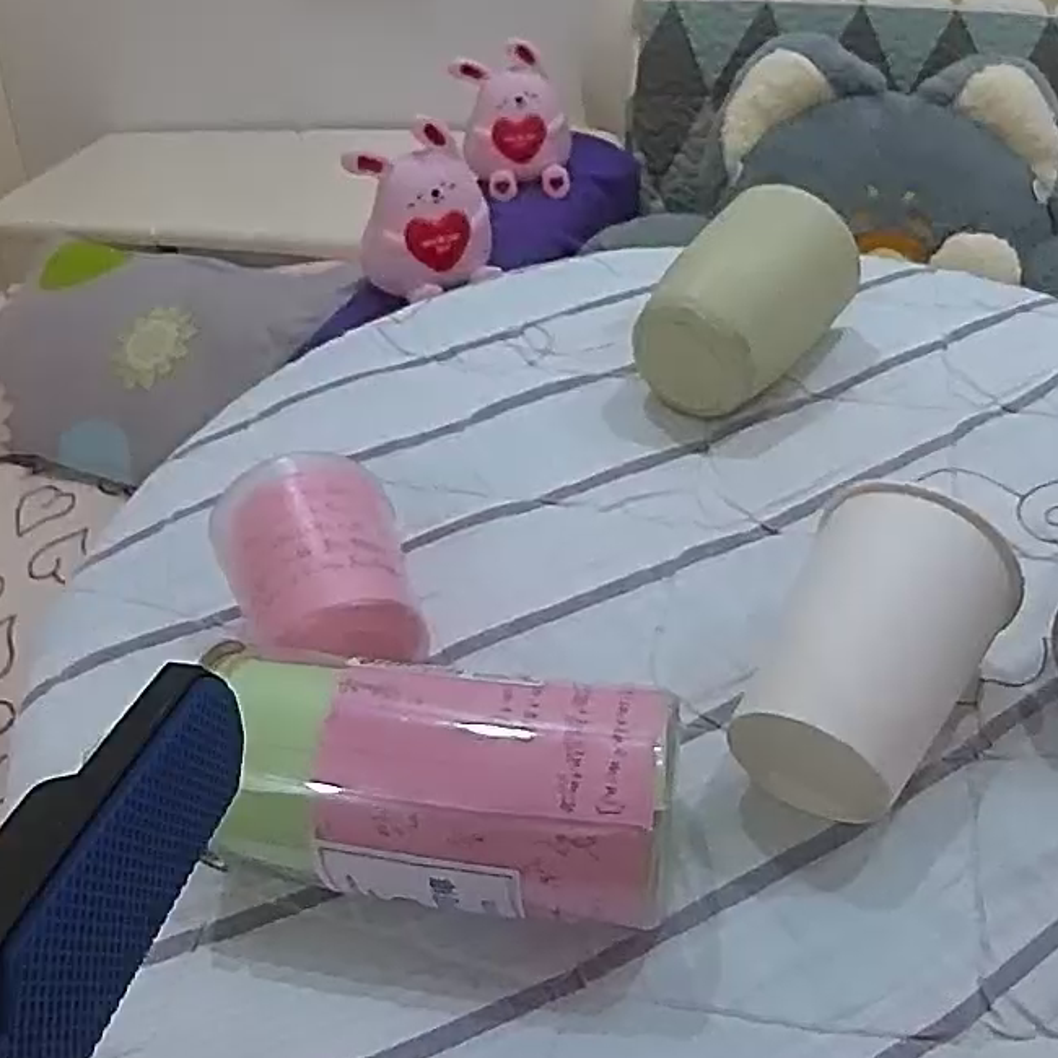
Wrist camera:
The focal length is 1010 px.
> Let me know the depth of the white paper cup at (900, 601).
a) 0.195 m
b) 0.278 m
b
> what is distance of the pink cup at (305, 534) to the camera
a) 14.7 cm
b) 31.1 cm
b
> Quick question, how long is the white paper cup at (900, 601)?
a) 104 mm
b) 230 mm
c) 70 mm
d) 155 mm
a
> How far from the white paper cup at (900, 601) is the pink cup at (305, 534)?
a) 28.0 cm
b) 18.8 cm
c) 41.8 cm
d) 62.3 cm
b
